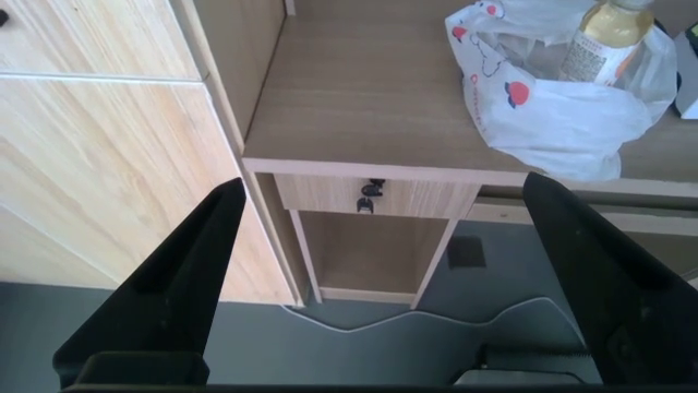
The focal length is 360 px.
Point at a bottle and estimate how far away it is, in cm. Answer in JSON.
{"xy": [618, 20], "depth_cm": 37.8}
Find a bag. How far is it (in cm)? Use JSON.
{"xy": [556, 123], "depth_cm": 39.6}
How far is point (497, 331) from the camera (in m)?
1.033
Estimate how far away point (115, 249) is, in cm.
75.3
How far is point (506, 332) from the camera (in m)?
1.031
